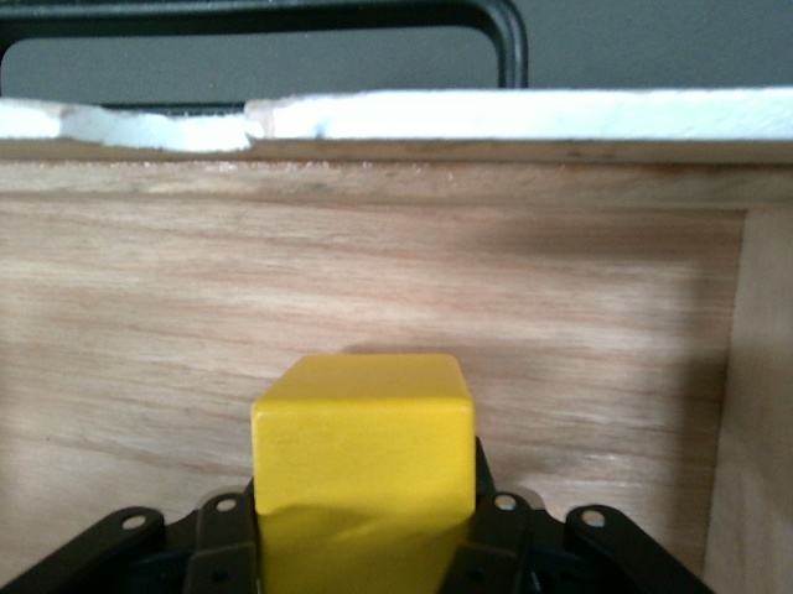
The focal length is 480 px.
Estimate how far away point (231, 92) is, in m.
0.256
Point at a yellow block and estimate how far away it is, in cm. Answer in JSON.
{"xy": [364, 488], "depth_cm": 10.2}
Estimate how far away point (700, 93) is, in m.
0.085
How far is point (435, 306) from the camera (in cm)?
16.7
